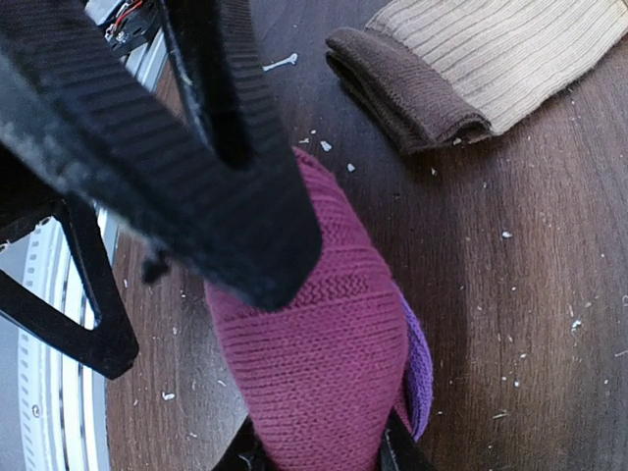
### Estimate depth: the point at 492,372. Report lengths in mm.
Approximately 85 millimetres

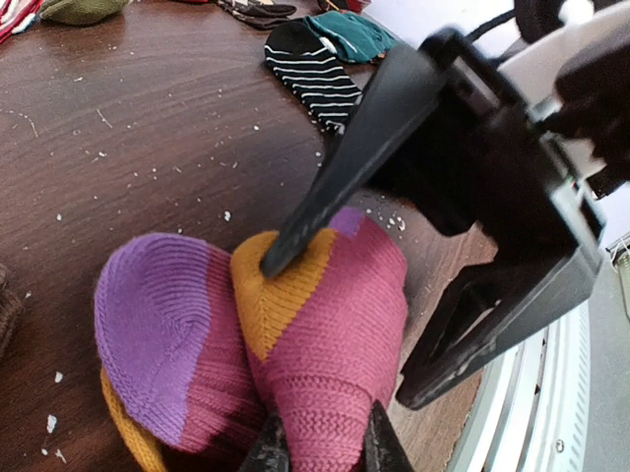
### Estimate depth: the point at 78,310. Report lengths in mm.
Approximately 91 millimetres

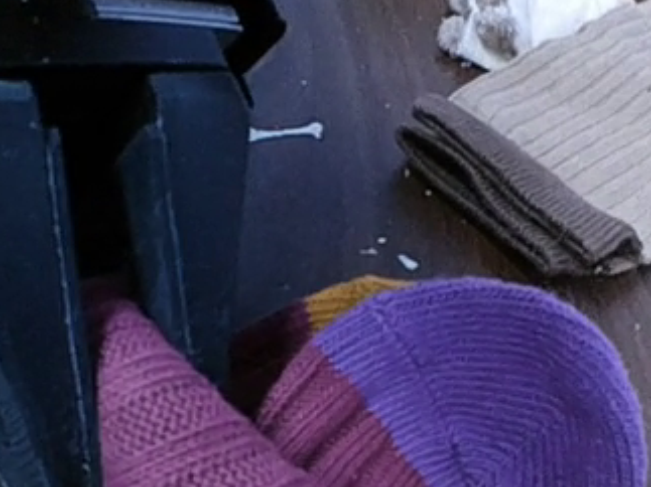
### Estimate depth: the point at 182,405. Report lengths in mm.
Approximately 88 millimetres

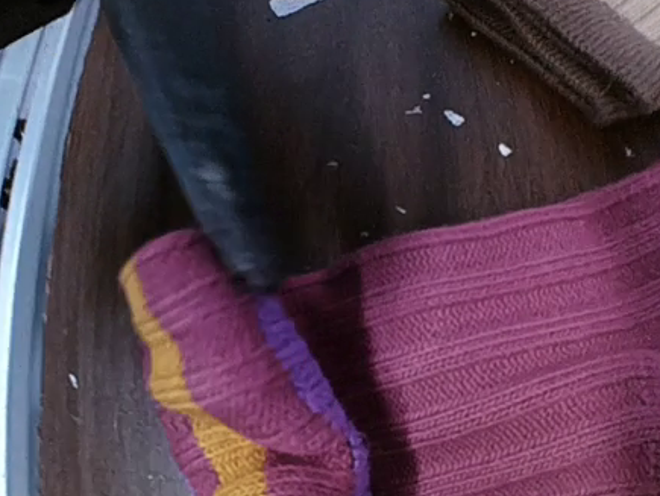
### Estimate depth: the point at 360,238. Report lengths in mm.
Approximately 121 millimetres

